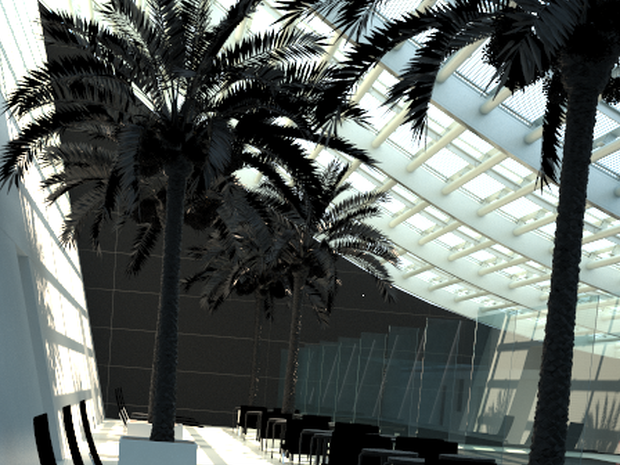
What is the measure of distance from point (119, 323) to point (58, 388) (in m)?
19.1

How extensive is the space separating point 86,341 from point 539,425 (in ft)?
85.9

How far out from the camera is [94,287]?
4013 centimetres

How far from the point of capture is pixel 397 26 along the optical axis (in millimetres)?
11517

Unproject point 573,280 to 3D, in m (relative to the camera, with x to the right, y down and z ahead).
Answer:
(2.24, 0.42, 10.64)

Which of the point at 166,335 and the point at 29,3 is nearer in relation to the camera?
the point at 166,335

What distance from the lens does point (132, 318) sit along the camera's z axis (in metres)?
40.2

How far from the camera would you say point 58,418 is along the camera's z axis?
784 inches

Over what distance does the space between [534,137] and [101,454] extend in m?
9.46

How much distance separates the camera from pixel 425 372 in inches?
729

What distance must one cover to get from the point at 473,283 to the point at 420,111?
25.9 m

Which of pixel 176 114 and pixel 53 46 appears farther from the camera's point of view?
pixel 53 46

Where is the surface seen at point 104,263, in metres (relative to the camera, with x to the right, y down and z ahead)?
(-6.72, 0.98, 40.24)

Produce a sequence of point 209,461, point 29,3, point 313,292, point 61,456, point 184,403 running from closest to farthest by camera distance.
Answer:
point 61,456, point 209,461, point 29,3, point 313,292, point 184,403

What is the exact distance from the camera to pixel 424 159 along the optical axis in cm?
2735

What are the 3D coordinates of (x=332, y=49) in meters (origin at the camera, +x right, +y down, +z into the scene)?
(0.41, -3.37, 24.83)

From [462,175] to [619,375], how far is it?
1547 cm

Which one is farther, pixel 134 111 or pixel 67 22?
pixel 134 111

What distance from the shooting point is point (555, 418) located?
34.2 feet

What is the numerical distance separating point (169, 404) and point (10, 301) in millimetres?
2408

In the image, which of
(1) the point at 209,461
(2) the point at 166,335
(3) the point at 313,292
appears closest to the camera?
(2) the point at 166,335

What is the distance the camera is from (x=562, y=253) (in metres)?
10.7

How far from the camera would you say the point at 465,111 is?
2282 centimetres
